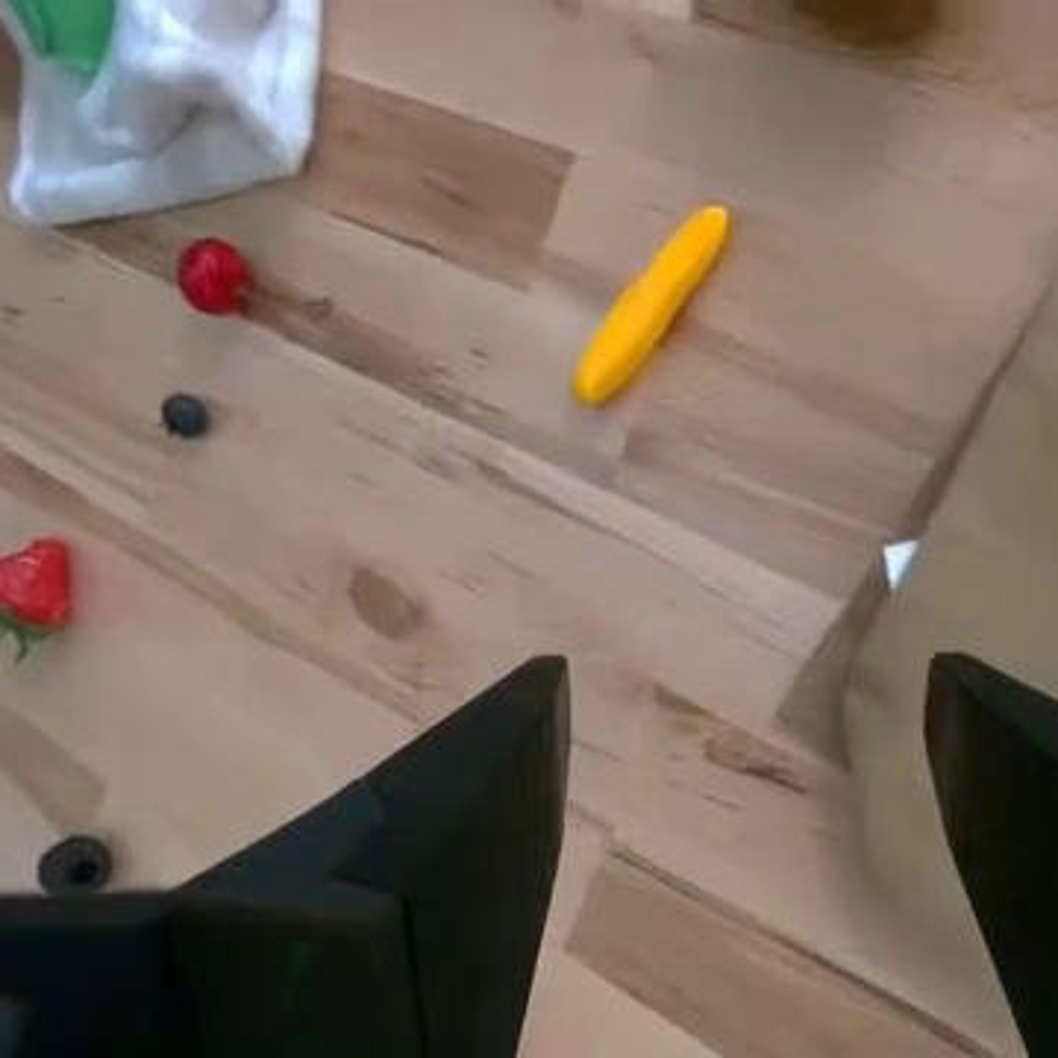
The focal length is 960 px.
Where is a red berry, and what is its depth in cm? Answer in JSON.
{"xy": [213, 265], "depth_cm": 31.6}
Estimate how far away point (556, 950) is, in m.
0.290
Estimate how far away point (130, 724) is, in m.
0.353
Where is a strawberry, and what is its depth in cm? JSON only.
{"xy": [16, 606], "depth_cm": 34.3}
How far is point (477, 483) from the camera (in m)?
0.298
